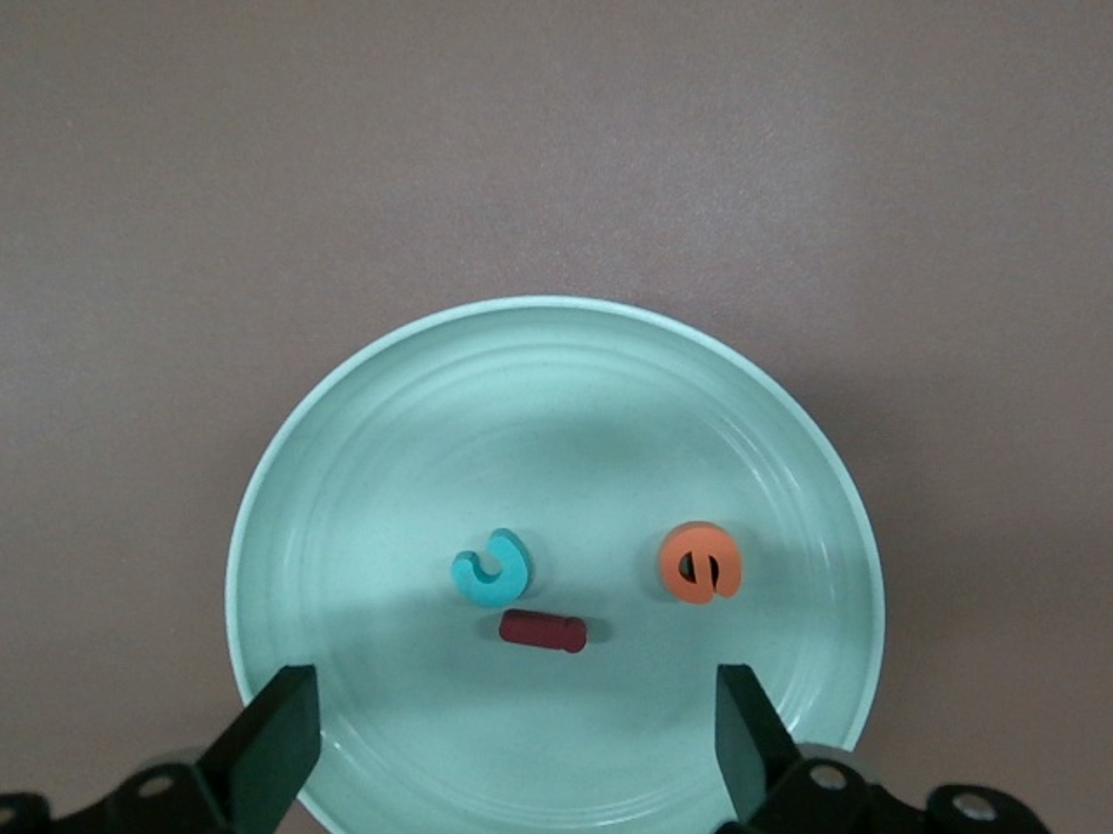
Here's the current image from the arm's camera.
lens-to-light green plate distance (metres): 0.214
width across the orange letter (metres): 0.026
